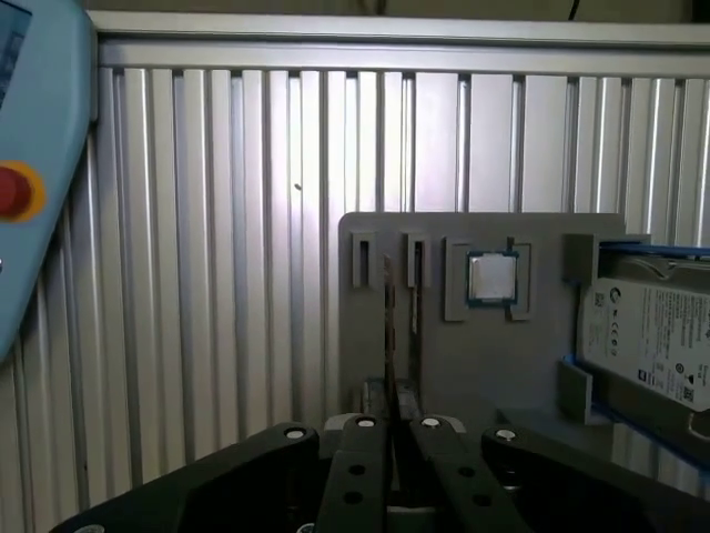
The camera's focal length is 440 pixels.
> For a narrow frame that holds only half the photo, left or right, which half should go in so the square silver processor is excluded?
left
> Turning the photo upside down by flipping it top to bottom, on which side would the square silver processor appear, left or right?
right
